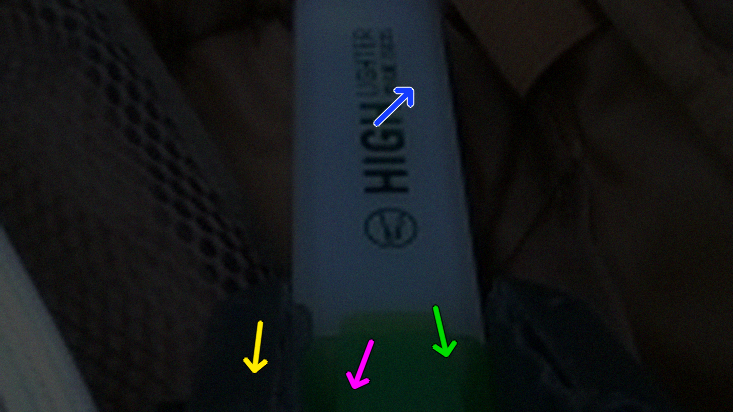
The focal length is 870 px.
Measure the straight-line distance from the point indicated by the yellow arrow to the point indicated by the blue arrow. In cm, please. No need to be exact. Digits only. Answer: 7
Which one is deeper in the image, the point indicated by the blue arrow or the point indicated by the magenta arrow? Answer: point indicated by the blue arrow
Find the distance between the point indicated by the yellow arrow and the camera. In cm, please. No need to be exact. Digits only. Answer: 8
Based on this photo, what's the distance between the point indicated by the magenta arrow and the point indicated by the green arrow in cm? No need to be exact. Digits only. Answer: 1
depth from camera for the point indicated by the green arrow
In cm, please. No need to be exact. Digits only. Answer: 9
